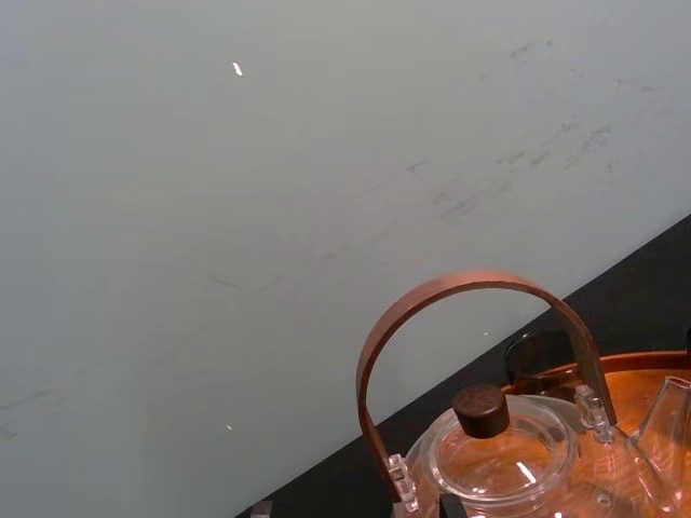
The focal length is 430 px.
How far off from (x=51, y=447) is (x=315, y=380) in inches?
9.92

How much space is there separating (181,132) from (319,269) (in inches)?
6.76

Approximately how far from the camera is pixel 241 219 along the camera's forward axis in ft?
1.27

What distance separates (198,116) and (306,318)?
0.21 metres

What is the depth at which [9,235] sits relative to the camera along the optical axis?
1.137ft

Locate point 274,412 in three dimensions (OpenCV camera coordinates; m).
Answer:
(-0.077, 0.159, 0.443)

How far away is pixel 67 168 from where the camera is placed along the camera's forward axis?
0.34m

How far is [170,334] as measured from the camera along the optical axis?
15.58 inches

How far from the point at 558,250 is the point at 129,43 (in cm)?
46.4

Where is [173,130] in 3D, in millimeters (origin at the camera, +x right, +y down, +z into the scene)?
(-147, -108, 356)

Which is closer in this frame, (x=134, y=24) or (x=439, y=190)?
(x=134, y=24)

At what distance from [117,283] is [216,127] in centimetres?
16.2

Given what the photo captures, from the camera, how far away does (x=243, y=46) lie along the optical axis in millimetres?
355

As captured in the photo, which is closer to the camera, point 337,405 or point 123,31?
point 123,31

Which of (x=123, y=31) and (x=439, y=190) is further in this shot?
(x=439, y=190)

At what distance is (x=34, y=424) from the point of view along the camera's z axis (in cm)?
38.5

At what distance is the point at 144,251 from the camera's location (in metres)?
0.37

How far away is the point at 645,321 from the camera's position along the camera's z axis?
37.7 centimetres

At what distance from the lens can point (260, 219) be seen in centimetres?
39.2

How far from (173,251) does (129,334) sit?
87mm

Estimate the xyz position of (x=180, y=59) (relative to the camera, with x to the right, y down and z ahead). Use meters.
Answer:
(-0.137, -0.162, 0.346)
